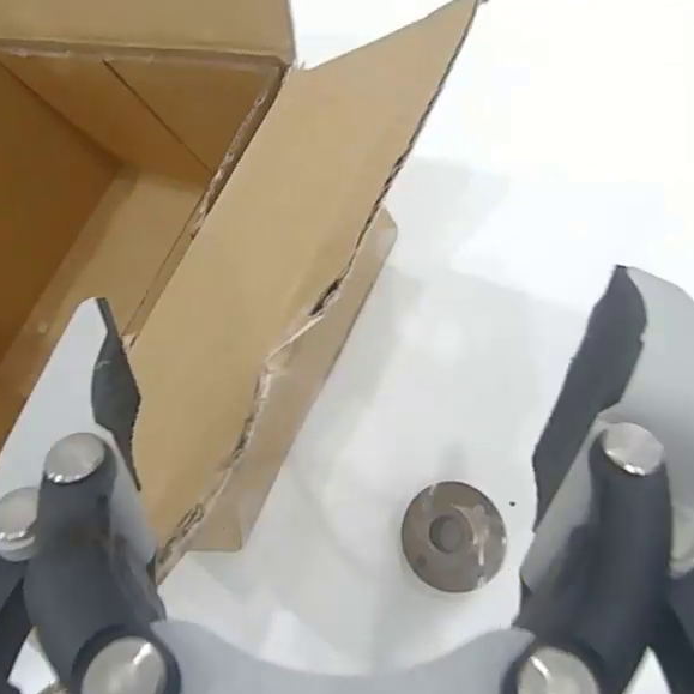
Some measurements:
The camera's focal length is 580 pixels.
Side to side, the width of the round metal disc at x=453, y=529 is about 55 mm.
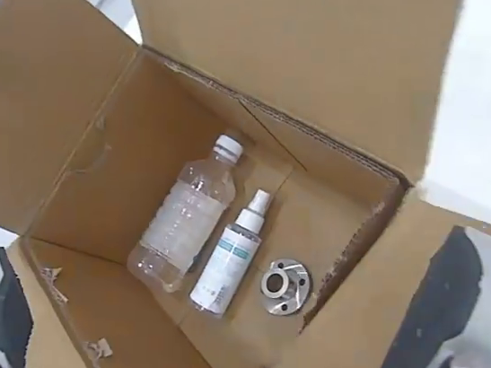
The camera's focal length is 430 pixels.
Side to side, the width of the bottle at x=200, y=195 is about 63 mm.
